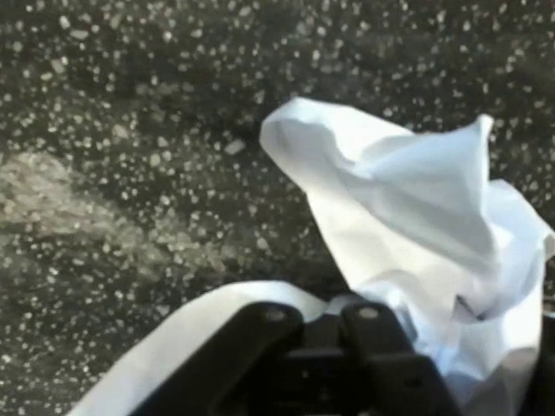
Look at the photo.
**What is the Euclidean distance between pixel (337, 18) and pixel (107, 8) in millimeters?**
56 mm

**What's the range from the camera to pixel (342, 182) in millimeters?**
150 mm

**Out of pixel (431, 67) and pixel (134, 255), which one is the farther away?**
Pixel (134, 255)

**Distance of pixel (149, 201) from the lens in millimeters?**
173 mm

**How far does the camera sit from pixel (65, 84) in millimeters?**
163 mm

